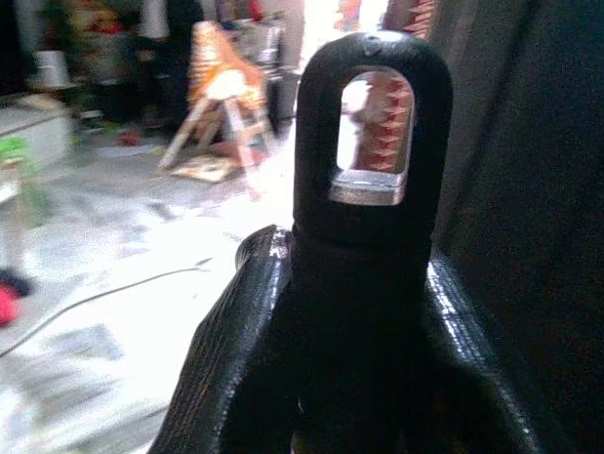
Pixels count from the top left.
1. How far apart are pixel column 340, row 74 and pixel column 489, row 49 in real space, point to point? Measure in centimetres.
About 49.4 cm.
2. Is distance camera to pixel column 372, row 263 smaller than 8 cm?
Yes.
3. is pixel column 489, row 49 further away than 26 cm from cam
Yes.
